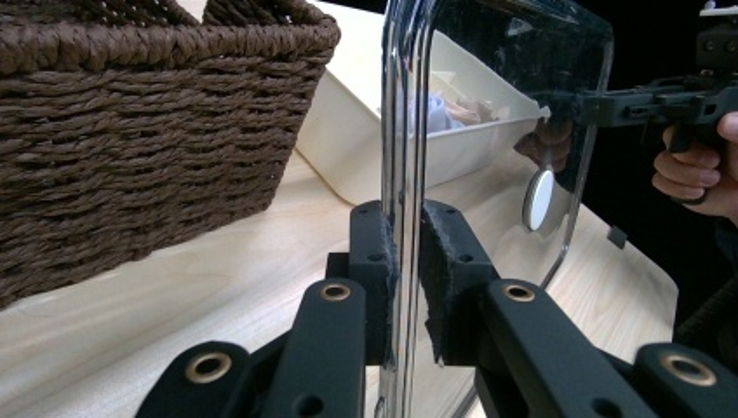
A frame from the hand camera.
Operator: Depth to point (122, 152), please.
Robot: About 13.7 centimeters
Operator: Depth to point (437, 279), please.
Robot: About 8.3 centimeters
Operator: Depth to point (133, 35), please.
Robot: About 10.9 centimeters
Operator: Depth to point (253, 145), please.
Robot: About 19.0 centimeters
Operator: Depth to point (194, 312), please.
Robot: About 18.0 centimeters
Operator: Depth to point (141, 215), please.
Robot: About 16.8 centimeters
